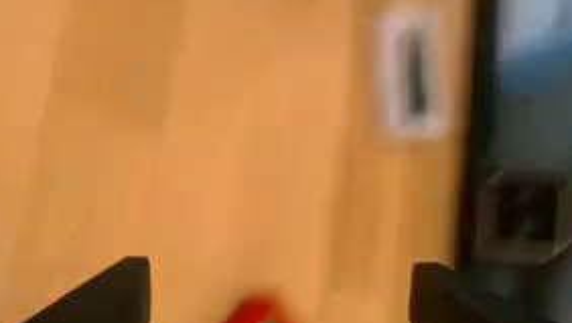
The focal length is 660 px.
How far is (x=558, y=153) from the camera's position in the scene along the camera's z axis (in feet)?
1.282

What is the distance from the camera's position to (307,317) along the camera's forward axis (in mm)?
286

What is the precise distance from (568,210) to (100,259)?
0.792 feet

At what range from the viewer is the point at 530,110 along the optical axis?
41.0cm

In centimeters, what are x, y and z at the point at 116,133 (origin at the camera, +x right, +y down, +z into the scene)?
(-6.1, -1.0, 23.2)

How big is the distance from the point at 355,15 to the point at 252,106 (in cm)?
8.4

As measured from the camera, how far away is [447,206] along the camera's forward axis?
36.2cm

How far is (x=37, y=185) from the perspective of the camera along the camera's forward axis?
0.690 ft

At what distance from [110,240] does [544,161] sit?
0.262 m

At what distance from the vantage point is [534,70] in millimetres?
417

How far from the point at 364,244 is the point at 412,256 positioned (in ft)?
0.122

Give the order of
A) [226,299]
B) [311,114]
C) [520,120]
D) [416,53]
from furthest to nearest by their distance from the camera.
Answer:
[520,120], [416,53], [311,114], [226,299]

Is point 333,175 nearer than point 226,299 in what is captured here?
No

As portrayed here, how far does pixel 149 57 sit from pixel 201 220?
0.065 m

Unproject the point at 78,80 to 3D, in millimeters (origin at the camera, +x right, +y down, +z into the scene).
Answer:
(-73, -28, 224)

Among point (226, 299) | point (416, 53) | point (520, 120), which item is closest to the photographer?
point (226, 299)

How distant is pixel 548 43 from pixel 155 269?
301 millimetres

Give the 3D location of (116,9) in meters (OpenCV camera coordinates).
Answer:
(-0.063, -0.056, 0.237)

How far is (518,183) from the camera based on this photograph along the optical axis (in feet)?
1.182

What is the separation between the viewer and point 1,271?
20.0 cm

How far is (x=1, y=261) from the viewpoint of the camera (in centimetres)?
20.0

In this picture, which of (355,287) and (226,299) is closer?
(226,299)
